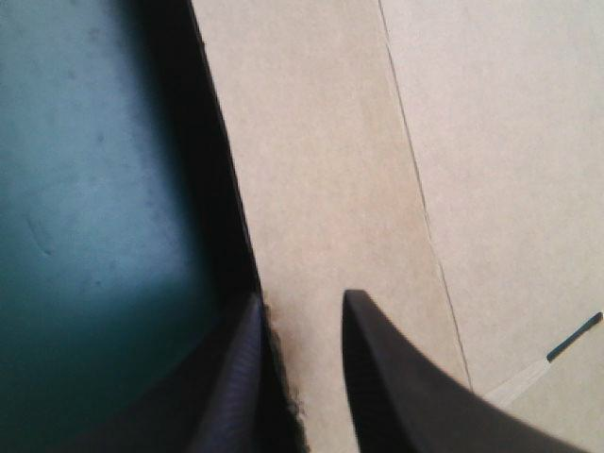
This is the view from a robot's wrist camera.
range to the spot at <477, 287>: 205 mm.
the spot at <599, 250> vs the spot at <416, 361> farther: The spot at <599, 250>.
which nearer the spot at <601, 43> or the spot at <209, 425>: The spot at <209, 425>.
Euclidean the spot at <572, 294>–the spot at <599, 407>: 74 mm.
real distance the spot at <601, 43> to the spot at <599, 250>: 127 mm.
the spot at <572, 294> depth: 258 mm.
